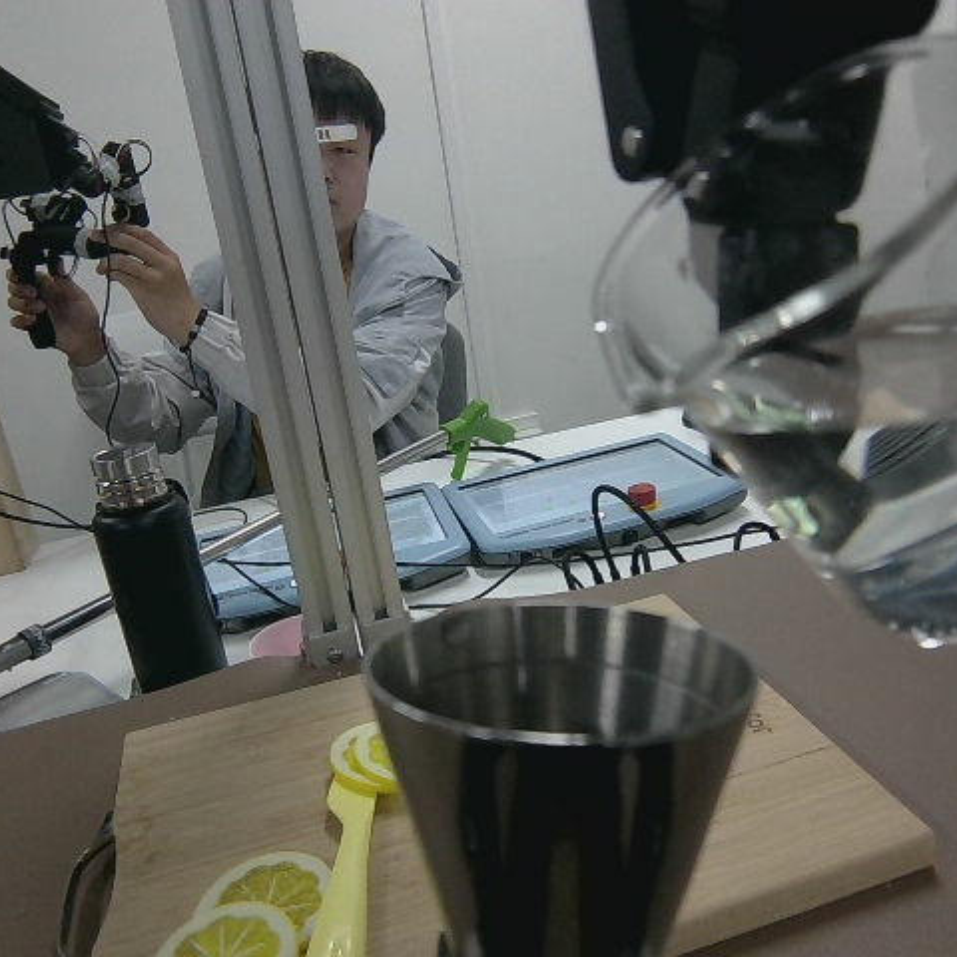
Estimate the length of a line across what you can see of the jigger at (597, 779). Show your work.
Physical size ≈ 4.3 cm
Endpoints: (399, 779), (724, 779)
Apparent size = 724 - 399 = 325 px
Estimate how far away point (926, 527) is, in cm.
11.0
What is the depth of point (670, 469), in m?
1.043
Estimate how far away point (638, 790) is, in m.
0.121
